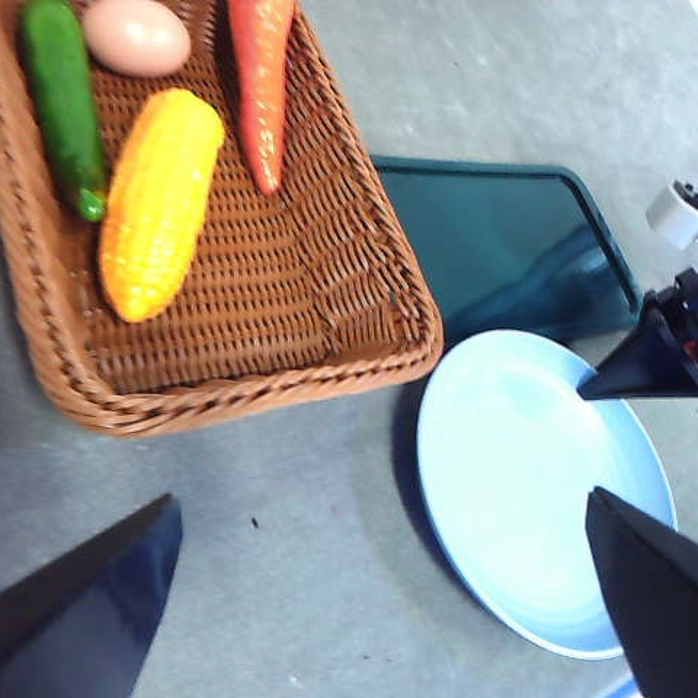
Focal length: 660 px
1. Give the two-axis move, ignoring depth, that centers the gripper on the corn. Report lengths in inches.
Move 4.2 inches left and 1.1 inches up to align with the corn.
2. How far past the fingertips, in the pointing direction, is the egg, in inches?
Roughly 12.1 inches ahead of the tips.
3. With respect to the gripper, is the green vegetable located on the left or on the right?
I'm going with left.
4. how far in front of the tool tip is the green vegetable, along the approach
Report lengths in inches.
It's 10.0 inches.
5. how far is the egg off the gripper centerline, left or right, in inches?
Roughly 5.5 inches left.
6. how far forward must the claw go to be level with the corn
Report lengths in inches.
Around 8.4 inches forward.
